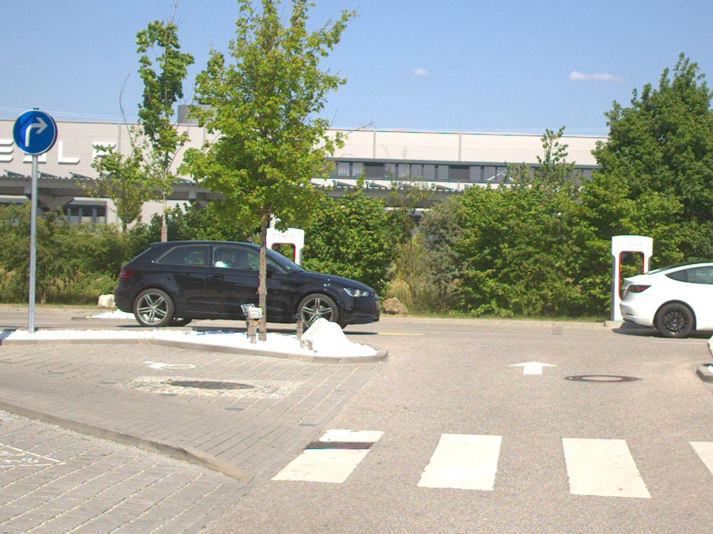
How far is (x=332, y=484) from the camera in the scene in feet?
35.4

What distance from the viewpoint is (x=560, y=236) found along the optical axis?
114 ft

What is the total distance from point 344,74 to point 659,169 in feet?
57.4

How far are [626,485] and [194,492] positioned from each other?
280cm

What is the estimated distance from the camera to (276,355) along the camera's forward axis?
20364 millimetres

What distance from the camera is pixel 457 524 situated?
363 inches

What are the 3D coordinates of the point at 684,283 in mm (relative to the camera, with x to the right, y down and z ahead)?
(6030, 310, 30065)

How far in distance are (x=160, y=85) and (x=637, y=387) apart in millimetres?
18916

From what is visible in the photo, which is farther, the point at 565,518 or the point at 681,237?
the point at 681,237

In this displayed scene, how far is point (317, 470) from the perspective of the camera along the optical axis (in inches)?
453

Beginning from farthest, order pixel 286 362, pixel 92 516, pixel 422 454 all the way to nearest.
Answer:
pixel 286 362, pixel 422 454, pixel 92 516

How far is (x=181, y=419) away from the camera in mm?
13679

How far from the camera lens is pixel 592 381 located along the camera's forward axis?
17417 millimetres

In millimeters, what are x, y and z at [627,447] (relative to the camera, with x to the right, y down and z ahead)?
(2094, 1384, 12648)

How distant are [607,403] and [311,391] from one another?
2.98 meters

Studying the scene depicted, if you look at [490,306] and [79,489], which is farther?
[490,306]

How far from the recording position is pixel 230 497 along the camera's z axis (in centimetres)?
1036

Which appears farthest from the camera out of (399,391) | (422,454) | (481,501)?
(399,391)

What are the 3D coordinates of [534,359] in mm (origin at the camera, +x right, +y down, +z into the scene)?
(2180, 1130, 20077)

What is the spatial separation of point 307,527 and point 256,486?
1805mm

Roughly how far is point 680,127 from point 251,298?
1537 cm

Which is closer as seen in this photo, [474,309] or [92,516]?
[92,516]

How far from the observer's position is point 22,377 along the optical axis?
16770 mm
